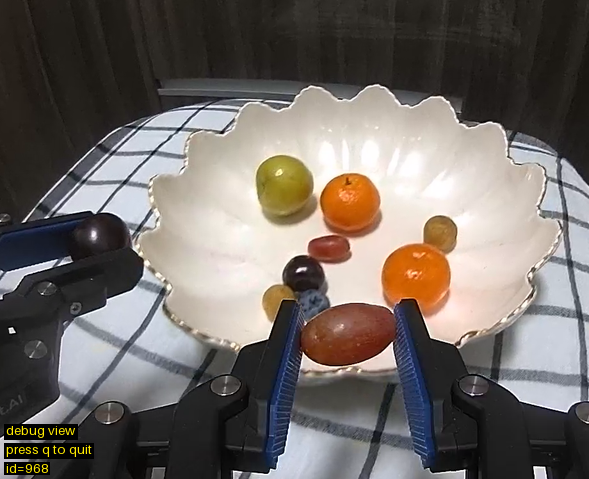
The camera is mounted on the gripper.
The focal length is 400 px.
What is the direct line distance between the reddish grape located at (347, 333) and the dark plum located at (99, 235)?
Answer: 0.108 metres
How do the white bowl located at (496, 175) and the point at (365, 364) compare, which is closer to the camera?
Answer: the point at (365, 364)
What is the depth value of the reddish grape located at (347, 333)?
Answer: 0.111 metres
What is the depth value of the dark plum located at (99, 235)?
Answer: 0.151 metres
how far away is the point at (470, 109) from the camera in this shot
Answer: 0.567 metres
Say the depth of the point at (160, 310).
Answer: 0.283 metres
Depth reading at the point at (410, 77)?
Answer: 0.566 metres
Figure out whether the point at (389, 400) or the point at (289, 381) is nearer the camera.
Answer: the point at (289, 381)
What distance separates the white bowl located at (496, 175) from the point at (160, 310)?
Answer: 0.280 metres
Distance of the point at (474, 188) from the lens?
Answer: 0.296 metres
